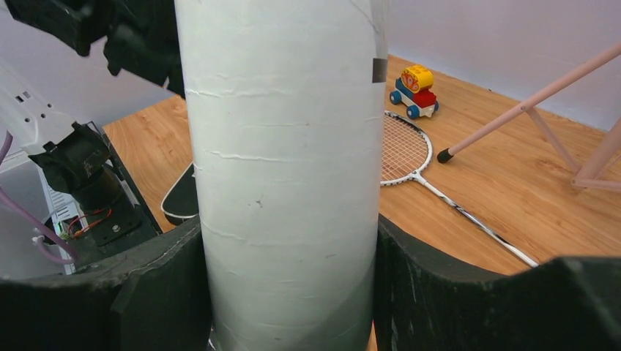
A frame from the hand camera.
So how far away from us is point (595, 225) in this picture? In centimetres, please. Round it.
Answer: approx. 43 centimetres
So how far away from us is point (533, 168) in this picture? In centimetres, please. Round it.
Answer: approx. 52 centimetres
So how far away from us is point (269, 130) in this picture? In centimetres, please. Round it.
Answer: approx. 7 centimetres
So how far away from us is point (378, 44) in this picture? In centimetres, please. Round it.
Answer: approx. 8 centimetres
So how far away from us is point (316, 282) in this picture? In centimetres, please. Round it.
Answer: approx. 8 centimetres
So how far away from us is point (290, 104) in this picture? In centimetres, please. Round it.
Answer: approx. 7 centimetres
